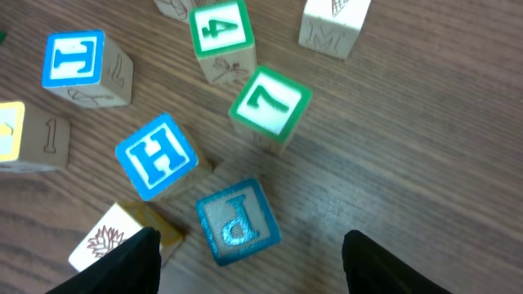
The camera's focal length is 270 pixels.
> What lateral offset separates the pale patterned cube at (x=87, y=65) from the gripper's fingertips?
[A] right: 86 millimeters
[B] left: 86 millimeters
B
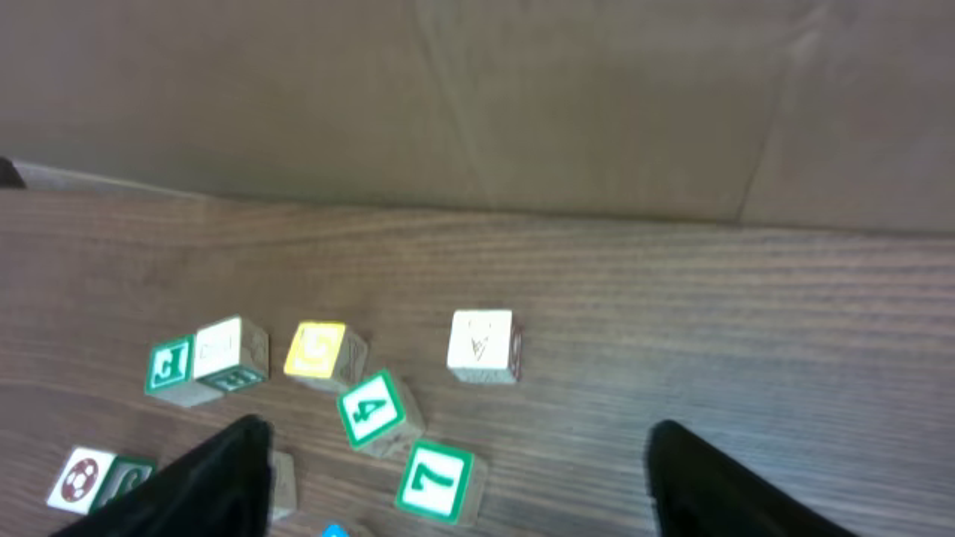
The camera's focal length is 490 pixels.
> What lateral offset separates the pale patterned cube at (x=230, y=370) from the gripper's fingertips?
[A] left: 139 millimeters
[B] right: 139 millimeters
A
